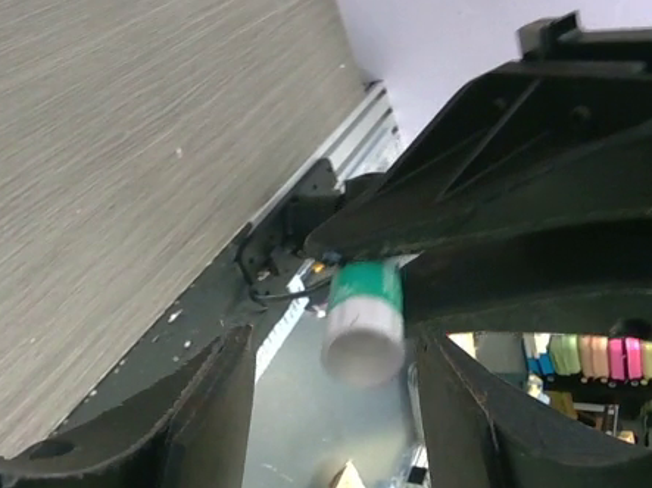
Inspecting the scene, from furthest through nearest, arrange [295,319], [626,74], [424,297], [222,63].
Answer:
1. [295,319]
2. [222,63]
3. [424,297]
4. [626,74]

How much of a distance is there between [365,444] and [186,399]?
0.702m

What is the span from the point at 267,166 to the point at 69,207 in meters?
0.233

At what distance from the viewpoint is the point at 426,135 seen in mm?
172

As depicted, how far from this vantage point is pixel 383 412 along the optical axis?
0.796 metres

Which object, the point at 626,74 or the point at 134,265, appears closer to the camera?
the point at 626,74

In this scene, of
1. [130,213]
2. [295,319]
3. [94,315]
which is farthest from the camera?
[295,319]

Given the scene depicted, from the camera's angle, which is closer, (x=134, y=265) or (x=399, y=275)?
(x=399, y=275)

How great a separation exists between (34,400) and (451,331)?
32.2 cm

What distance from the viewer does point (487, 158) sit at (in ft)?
0.508

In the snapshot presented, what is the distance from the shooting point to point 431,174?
165 millimetres

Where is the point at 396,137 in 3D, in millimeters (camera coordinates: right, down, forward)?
(106, -160, 867)

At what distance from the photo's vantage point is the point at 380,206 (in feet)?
0.527

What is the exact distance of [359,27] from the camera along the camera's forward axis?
30.81 inches

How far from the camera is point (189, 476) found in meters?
0.081

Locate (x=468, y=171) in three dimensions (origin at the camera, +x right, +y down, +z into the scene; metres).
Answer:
(0.038, -0.019, 0.153)

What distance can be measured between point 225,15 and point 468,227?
480 mm

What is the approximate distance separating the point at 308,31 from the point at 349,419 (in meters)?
0.470

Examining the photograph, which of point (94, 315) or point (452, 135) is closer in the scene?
point (452, 135)

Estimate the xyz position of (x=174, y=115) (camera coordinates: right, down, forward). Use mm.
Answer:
(-127, -108, 492)

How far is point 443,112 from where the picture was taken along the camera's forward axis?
0.573ft

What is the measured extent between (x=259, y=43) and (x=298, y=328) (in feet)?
0.989

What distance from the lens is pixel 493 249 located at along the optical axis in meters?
0.171
